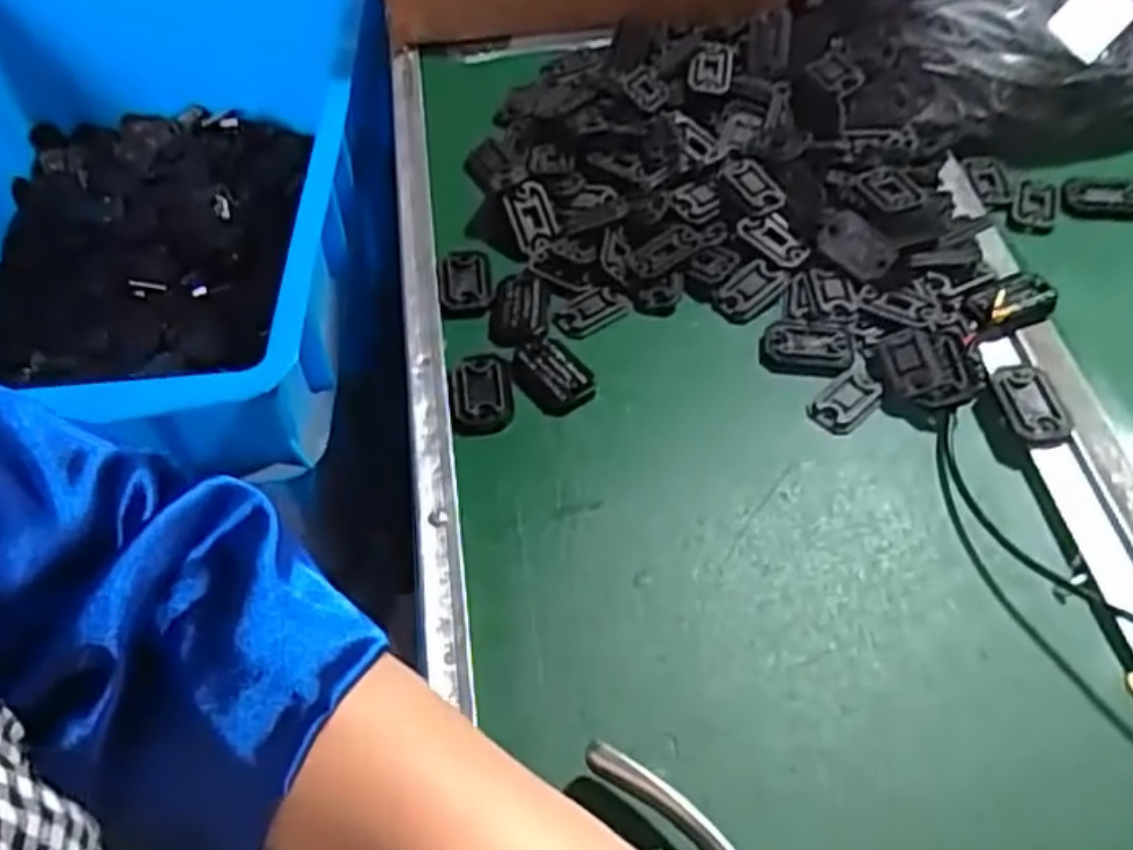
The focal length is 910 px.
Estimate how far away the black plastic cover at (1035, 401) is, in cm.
40.3
